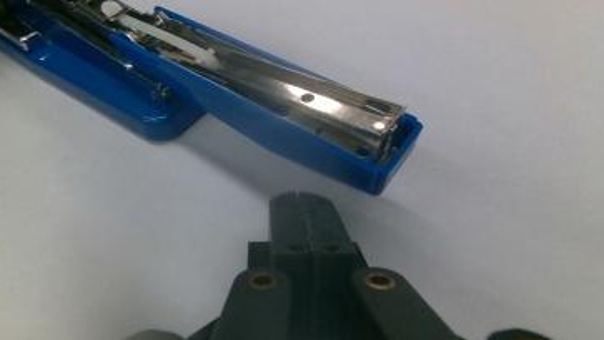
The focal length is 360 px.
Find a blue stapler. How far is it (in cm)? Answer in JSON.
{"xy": [152, 67], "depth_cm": 13.2}
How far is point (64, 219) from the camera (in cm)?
12.9
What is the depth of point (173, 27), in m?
0.136
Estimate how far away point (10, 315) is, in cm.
11.1
